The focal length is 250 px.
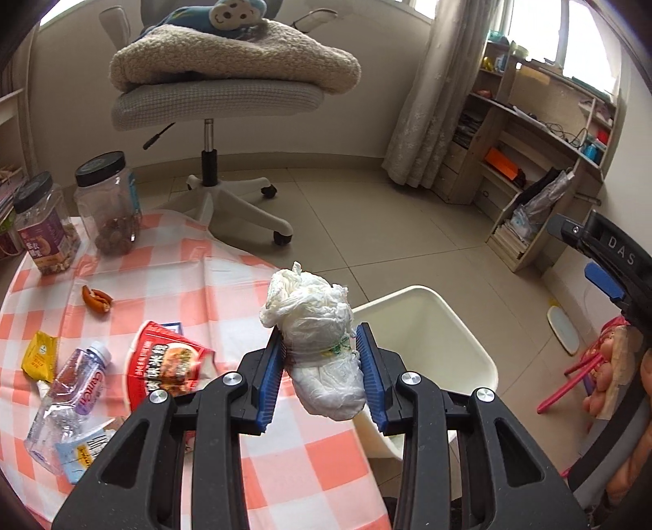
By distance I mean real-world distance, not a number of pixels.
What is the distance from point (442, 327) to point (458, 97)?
125.8 cm

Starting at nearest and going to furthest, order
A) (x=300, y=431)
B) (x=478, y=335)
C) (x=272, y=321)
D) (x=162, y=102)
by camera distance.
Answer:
(x=272, y=321) → (x=300, y=431) → (x=162, y=102) → (x=478, y=335)

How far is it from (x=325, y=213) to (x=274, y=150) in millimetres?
492

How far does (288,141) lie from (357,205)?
50.1cm

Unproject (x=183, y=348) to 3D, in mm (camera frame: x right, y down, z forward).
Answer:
(-129, 73, 203)

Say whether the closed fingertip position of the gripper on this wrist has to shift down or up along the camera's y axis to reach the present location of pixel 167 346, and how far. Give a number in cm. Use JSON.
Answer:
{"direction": "down", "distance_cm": 3.8}

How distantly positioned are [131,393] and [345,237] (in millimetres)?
828

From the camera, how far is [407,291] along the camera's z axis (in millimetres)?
386

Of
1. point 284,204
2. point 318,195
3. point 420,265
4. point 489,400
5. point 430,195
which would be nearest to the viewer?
point 489,400

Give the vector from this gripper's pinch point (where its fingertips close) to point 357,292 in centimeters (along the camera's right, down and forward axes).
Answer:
(11.0, 3.0, 60.6)

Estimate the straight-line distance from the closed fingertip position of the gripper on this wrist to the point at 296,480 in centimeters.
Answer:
17.8

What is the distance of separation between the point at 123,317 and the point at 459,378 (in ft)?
1.756

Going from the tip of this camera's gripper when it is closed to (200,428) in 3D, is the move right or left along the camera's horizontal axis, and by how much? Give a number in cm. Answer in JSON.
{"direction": "left", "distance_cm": 3.1}

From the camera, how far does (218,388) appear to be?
0.069 m

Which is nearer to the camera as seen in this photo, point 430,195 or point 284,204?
point 284,204

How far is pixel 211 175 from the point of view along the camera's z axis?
26.81 inches

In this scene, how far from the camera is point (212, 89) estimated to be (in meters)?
0.323

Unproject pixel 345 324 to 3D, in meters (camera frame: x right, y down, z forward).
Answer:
(0.010, 0.022, 0.103)

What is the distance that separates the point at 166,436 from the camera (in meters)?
0.048

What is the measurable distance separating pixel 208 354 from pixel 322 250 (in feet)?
2.124

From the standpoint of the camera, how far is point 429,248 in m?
0.980

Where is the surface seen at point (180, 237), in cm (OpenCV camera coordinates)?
(-24.1, -5.7, 38.2)

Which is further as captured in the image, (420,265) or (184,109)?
(420,265)

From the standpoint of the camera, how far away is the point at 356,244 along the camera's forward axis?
2.939 ft

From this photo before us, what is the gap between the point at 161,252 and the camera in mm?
350

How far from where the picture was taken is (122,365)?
0.709ft

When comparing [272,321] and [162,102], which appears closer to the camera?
[272,321]
